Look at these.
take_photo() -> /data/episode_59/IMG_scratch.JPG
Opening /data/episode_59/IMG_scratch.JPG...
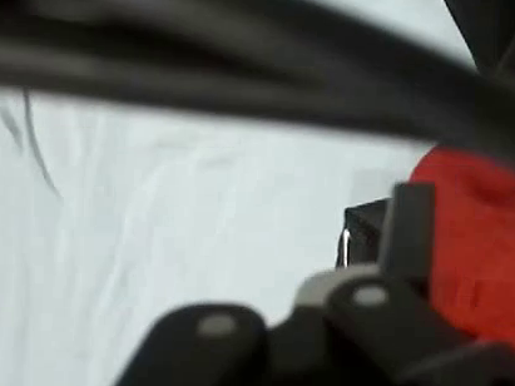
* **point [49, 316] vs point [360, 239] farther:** point [49, 316]
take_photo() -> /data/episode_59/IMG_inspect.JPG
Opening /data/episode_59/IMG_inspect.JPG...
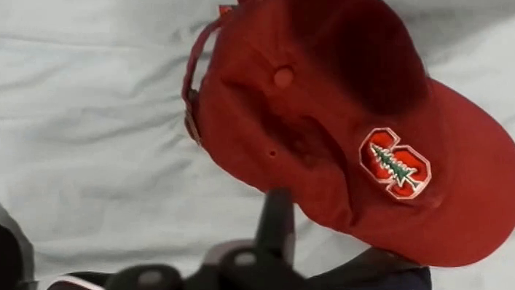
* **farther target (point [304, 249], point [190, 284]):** point [304, 249]
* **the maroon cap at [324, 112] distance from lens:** 38.0 cm
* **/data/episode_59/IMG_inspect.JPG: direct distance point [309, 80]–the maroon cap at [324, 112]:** 2.8 cm
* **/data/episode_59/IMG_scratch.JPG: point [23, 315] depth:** 117.9 cm
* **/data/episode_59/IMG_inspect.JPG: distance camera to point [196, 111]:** 37.7 cm
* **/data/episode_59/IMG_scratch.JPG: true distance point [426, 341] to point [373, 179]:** 54.4 cm
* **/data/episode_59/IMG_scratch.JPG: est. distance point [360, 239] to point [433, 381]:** 52.1 cm
